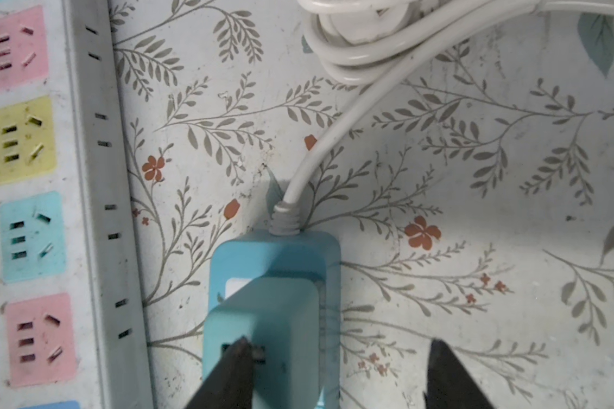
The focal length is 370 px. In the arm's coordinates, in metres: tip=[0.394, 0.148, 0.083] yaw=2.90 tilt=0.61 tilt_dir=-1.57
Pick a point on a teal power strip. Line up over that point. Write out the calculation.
Teal power strip: at (253, 256)
Where the gripper would land: (364, 291)
Error right in the picture ≈ -0.041 m
Error up in the picture ≈ 0.019 m
Picture right, in the arm's axes = (cos(yaw), sin(yaw)) = (cos(2.90), sin(2.90)) = (-0.971, 0.239)
Picture up, in the arm's axes = (-sin(yaw), cos(yaw)) = (-0.239, -0.971)
Move = error right · picture right + error up · picture up = -0.041 · (-0.971, 0.239) + 0.019 · (-0.239, -0.971) = (0.035, -0.028) m
New position = tip + move = (0.394, 0.148) + (0.035, -0.028) = (0.429, 0.120) m
Distance to move = √(0.035² + (-0.028)²) = 0.045 m
Lined up before the move (within 0.02 m)? 0.045 ≥ 0.02, so no
